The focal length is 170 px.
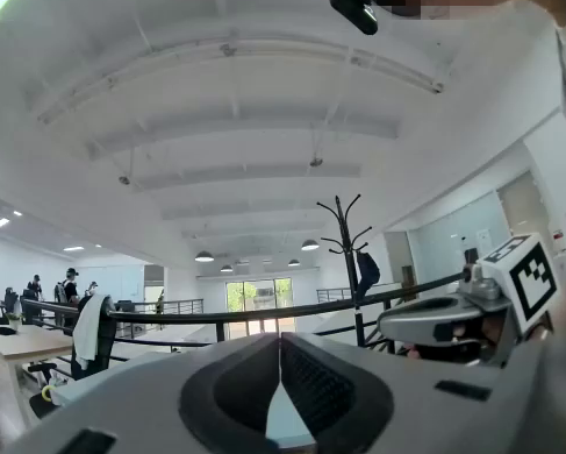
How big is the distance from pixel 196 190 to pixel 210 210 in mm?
873

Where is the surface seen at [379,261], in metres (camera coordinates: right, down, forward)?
(2.569, 0.873, 4.254)

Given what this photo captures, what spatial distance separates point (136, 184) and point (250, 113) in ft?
9.894

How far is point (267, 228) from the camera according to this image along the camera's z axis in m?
6.029

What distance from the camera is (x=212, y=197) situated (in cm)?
442.0

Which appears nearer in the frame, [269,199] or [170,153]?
[170,153]

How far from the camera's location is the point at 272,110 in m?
2.482

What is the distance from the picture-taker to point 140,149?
2.588 meters

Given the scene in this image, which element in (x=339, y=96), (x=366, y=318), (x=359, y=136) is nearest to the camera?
(x=339, y=96)

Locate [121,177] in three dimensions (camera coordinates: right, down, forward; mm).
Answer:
(-2526, -844, 2113)

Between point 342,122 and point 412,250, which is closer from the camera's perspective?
point 342,122

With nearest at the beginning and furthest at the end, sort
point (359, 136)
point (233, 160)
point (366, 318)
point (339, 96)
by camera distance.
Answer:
point (339, 96), point (366, 318), point (359, 136), point (233, 160)

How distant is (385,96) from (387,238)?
10.744 ft

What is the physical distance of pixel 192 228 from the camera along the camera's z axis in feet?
18.285

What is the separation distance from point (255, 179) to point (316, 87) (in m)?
2.371

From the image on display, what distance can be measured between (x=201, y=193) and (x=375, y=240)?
4767 mm

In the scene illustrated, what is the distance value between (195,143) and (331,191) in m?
3.475

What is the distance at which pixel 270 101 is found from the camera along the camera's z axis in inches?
92.47

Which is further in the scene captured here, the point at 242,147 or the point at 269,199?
the point at 269,199

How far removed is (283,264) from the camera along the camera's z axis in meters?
7.406

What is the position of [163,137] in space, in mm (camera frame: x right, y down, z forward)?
(-1972, -1535, 2426)

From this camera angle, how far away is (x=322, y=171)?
3.947 m

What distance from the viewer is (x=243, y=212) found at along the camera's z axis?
4.970m
